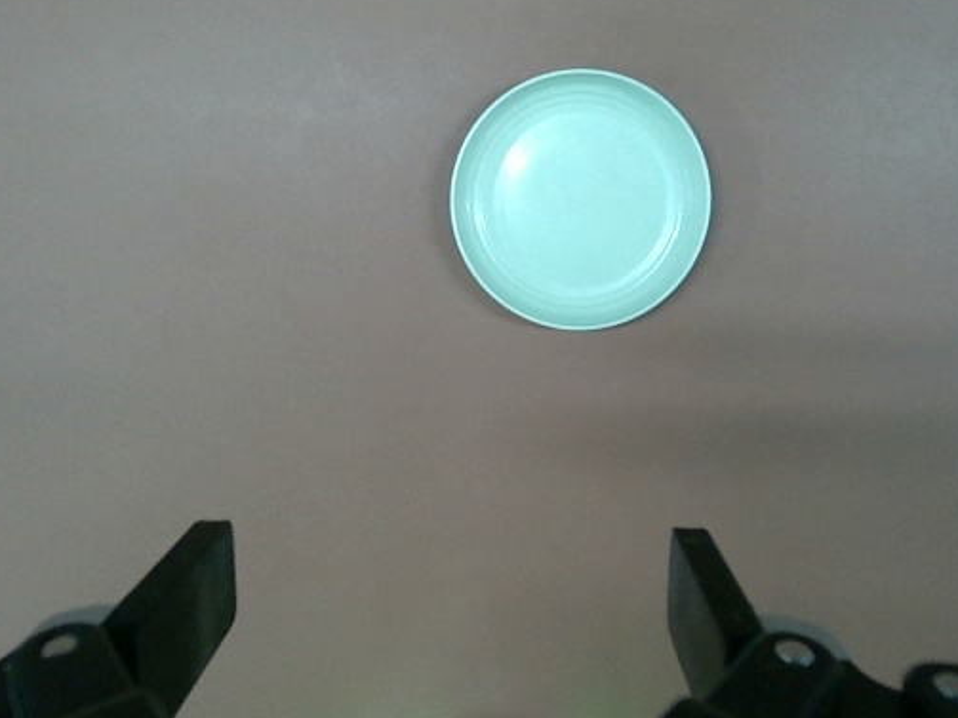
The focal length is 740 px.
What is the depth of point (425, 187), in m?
0.59
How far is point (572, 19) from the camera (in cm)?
57.4
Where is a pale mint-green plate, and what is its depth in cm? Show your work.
Pixel: (581, 179)
Opposite edges: (452, 199), (711, 199)
Size in pixels = 711 - 452 = 259 px
Real size ~ 19.8 cm
Depth = focal length * real size / size in pixels = 740 * 19.8 / 259 = 56.6 cm
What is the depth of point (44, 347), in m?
0.62
